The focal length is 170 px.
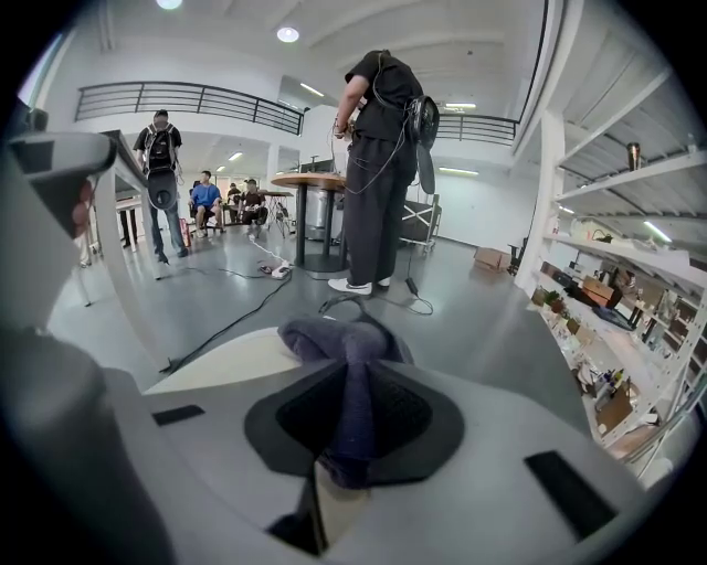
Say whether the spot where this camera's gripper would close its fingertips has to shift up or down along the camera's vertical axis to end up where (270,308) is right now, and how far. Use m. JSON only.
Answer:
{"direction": "down", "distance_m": 0.120}

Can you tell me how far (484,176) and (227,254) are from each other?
6130mm

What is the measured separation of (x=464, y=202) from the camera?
417.7cm

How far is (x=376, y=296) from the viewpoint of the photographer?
1124 mm

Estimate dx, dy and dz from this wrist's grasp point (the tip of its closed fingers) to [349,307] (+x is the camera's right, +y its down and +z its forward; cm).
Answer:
(-2.2, 12.5, 86.0)

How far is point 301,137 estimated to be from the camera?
4.18 meters

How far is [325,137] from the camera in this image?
11.658 feet

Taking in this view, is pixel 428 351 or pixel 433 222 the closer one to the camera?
pixel 428 351

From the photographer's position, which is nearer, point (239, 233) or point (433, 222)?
point (433, 222)

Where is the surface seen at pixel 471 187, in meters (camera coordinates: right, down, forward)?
(3.407, -2.636, 3.935)

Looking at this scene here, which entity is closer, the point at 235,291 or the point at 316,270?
the point at 235,291

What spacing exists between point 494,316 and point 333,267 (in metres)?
1.39

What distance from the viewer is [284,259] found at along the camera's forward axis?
1604 millimetres

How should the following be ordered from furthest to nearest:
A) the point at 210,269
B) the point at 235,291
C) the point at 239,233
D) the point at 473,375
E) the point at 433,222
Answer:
the point at 239,233, the point at 433,222, the point at 210,269, the point at 235,291, the point at 473,375

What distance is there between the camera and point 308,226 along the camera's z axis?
254.6 centimetres

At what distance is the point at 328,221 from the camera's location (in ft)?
5.71

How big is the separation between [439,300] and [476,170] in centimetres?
506.7

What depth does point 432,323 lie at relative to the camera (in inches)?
34.71

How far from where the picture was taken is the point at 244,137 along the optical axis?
3088 millimetres

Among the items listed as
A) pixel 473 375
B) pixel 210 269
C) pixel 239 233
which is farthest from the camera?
pixel 239 233

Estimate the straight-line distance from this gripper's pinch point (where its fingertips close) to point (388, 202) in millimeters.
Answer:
931

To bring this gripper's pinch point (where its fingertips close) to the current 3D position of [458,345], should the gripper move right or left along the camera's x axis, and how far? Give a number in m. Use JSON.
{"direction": "right", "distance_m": 0.530}

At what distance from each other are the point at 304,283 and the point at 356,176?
0.79 m

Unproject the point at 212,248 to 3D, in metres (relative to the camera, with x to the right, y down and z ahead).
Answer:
(-1.813, -0.361, 1.737)

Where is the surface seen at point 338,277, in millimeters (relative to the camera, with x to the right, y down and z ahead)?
(-131, 4, 1355)

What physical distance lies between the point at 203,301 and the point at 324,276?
2.825 ft

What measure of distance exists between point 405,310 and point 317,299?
21.57 inches
